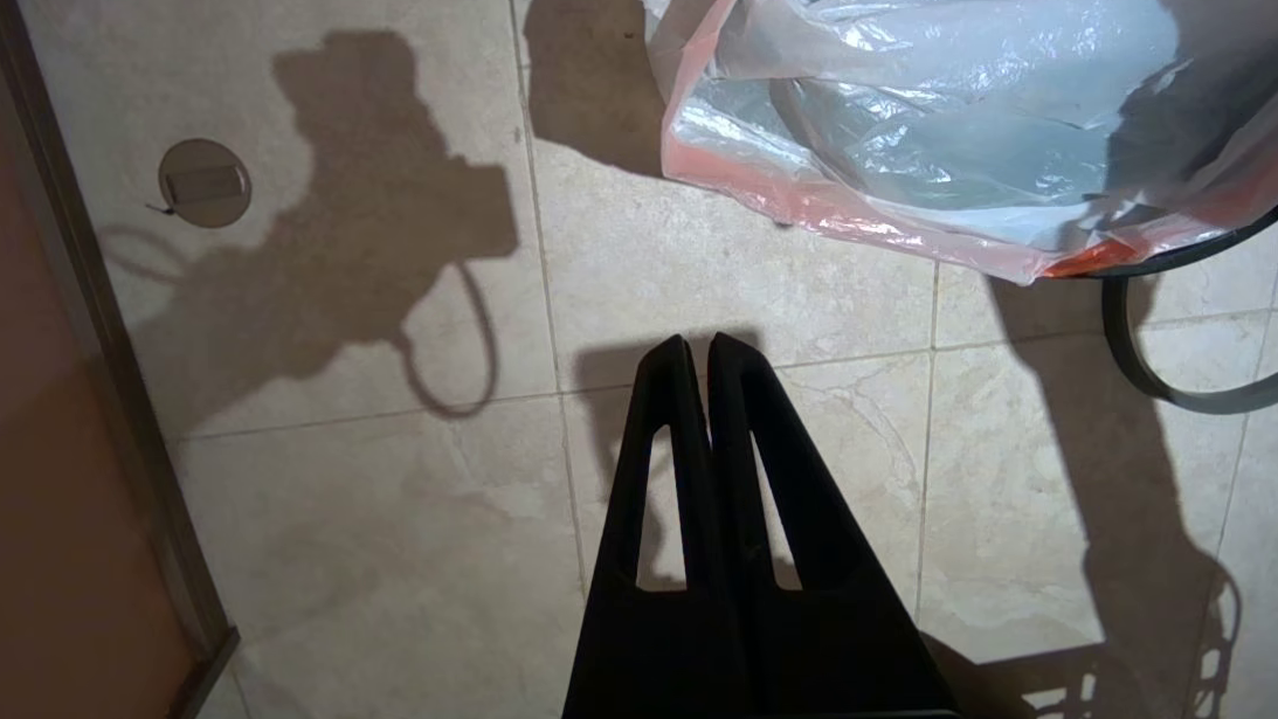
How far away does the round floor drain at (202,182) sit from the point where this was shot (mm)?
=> Approx. 520 millimetres.
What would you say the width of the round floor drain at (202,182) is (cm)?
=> Approx. 6.2 centimetres.
